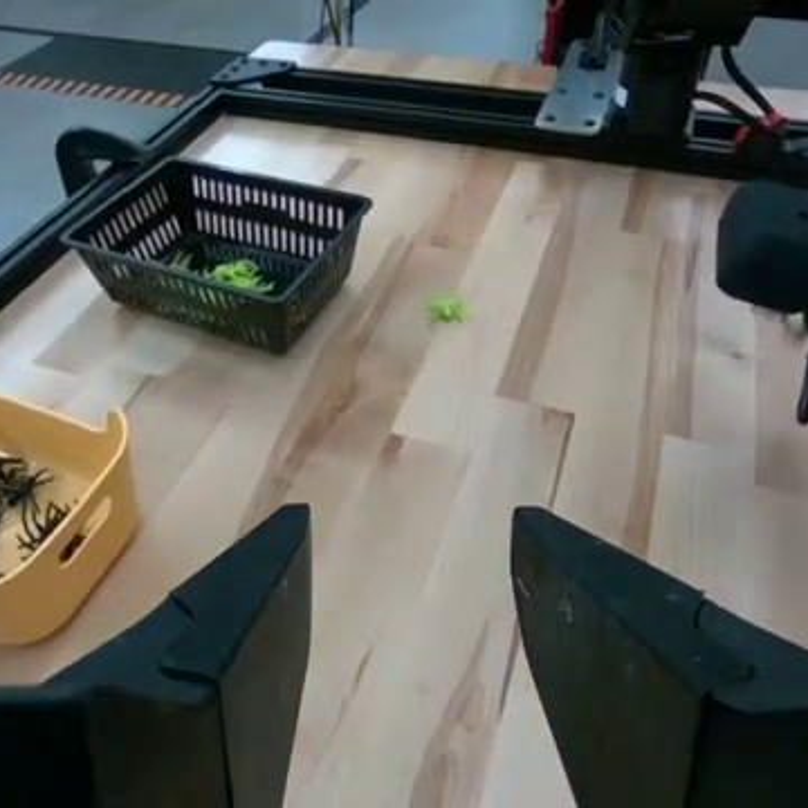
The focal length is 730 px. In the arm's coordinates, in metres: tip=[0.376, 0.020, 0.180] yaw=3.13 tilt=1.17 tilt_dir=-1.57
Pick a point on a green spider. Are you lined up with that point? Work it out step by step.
Green spider: at (447, 310)
Going straight down, the gripper lands: below the image
Offset right in the image ≈ 0.046 m
Offset up in the image ≈ 0.300 m
Image right, in the arm's axes = (cos(yaw), sin(yaw)) = (cos(3.13), sin(3.13)) = (-1.000, 0.012)
Image up, in the arm's axes = (-sin(yaw), cos(yaw)) = (-0.012, -1.000)
Move = offset right · image right + offset up · image up = 0.046 · (-1.000, 0.012) + 0.300 · (-0.012, -1.000) = (-0.050, -0.299) m
New position = tip + move = (0.376, 0.020) + (-0.050, -0.299) = (0.326, -0.279) m
Distance to move = √((-0.050)² + (-0.299)²) = 0.303 m
Lined up (within 0.02 m)? 0.303 ≥ 0.02, so no
